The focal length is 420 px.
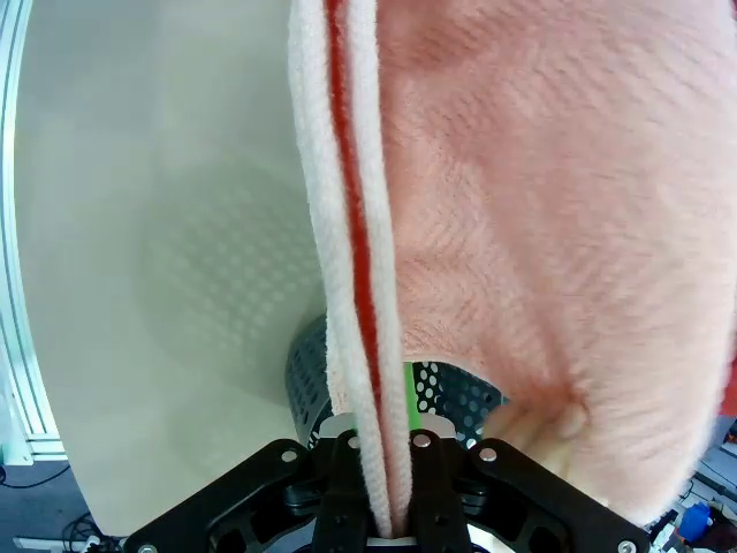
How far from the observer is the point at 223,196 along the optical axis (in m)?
0.475

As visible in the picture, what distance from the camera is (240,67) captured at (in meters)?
0.442

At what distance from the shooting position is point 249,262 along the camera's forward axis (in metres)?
0.507

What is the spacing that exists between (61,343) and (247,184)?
0.317 m

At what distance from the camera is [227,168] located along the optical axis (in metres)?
0.469

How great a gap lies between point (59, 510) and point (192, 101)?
1.886m

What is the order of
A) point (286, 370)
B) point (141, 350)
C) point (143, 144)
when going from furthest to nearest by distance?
point (286, 370) > point (141, 350) > point (143, 144)

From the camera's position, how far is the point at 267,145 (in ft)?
1.581

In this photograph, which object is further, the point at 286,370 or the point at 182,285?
the point at 286,370

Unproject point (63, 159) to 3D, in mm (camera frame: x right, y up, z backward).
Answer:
(-360, 147, -380)

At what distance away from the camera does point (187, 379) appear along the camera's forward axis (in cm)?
50.7

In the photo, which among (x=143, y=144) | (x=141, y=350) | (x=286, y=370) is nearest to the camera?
(x=143, y=144)

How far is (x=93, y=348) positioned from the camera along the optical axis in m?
0.444

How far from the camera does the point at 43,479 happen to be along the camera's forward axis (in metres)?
1.224

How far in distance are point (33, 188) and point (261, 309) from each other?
33.7 centimetres

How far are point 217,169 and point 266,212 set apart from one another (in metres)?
0.082

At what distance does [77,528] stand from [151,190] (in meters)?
1.848

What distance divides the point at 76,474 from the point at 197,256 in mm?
384

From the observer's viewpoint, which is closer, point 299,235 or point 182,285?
point 182,285

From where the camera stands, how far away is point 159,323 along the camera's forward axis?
0.476m

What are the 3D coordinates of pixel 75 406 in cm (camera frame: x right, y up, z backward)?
(-39.6, -16.3, -44.5)

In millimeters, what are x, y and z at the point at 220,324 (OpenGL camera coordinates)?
(-192, -50, -510)

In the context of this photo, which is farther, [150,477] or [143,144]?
[150,477]
